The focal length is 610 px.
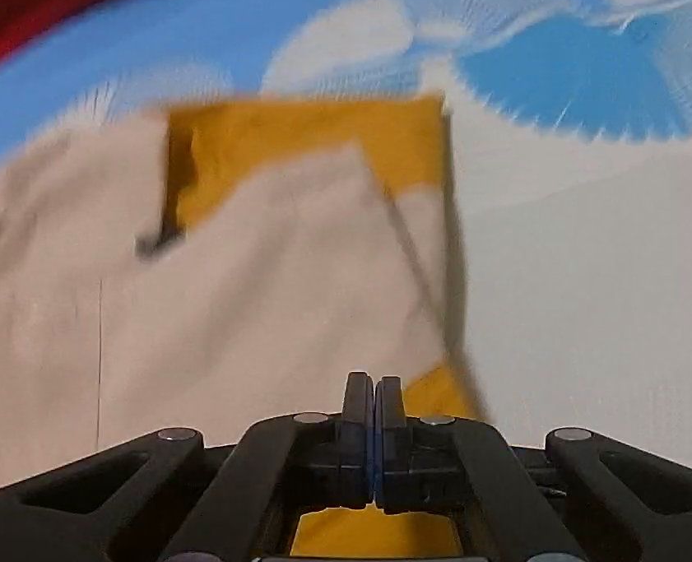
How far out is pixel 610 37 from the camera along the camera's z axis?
1.224ft

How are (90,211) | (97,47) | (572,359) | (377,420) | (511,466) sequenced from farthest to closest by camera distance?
1. (97,47)
2. (90,211)
3. (572,359)
4. (377,420)
5. (511,466)

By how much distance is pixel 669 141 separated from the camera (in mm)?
292

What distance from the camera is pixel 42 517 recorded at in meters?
0.064

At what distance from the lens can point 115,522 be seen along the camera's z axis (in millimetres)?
66

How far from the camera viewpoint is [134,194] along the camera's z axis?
1.137ft

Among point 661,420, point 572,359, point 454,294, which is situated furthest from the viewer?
point 454,294

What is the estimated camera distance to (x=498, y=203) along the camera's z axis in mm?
303

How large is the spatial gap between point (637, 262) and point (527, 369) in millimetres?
73

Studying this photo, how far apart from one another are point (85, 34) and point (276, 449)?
2.685ft

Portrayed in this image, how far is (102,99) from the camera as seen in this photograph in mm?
567

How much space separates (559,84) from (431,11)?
0.165m

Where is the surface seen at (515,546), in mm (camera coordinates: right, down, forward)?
(18, 29, 62)

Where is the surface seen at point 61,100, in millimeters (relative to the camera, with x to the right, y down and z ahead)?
(-316, -194, 610)

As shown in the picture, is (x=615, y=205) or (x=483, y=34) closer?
(x=615, y=205)

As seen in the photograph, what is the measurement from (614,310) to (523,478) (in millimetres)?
185

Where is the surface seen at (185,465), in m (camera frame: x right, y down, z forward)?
(-0.024, 0.027, 0.086)

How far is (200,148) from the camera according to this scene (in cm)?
38.1

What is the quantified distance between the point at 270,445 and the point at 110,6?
88.0cm

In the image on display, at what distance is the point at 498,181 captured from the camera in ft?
1.032

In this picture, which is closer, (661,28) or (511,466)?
(511,466)

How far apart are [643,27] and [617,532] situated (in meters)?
0.408

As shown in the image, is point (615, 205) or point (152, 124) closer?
point (615, 205)
